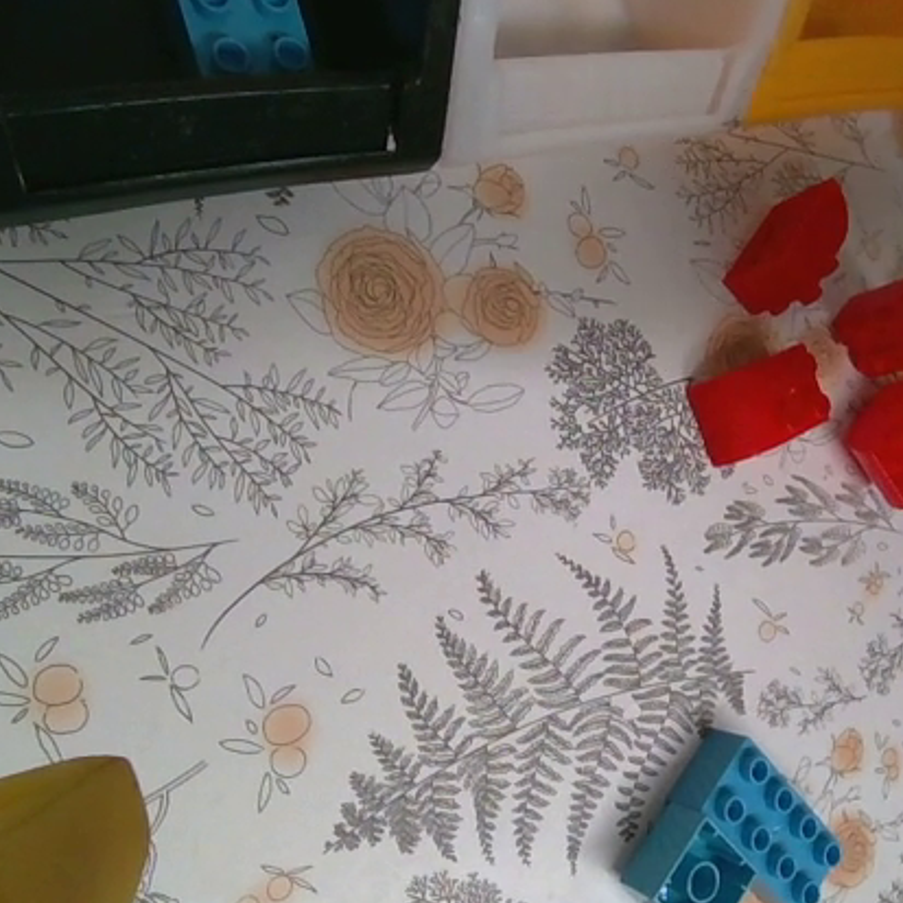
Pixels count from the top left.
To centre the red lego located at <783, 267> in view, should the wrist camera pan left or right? right
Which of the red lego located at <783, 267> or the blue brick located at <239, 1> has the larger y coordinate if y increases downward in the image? the red lego
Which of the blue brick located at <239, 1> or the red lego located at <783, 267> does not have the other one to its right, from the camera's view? the red lego
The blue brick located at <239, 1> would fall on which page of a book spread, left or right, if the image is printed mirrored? right
